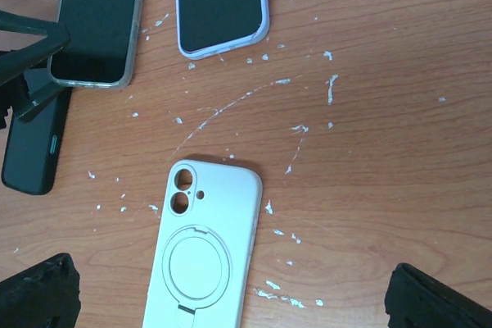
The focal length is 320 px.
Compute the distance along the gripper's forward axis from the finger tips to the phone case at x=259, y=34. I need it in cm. about 17.9 cm
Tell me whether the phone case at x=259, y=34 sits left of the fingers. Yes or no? no
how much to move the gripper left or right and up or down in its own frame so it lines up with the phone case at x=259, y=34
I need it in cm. right: 1.8 cm, up: 4.9 cm
